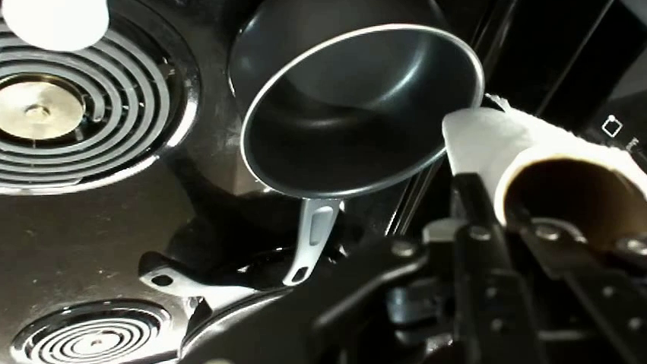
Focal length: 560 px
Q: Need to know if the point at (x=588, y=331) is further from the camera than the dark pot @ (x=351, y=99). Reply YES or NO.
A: NO
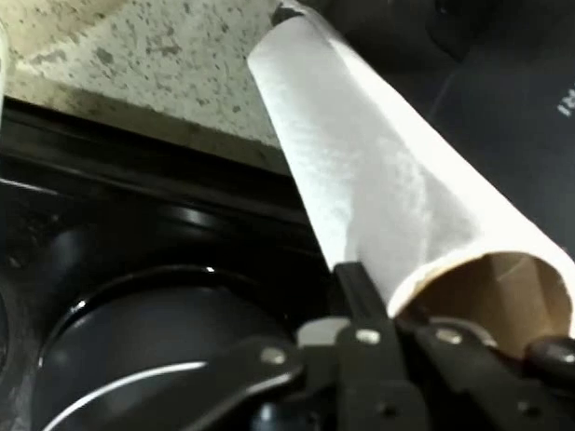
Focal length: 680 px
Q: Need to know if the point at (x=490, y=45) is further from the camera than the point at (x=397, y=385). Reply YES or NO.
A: YES
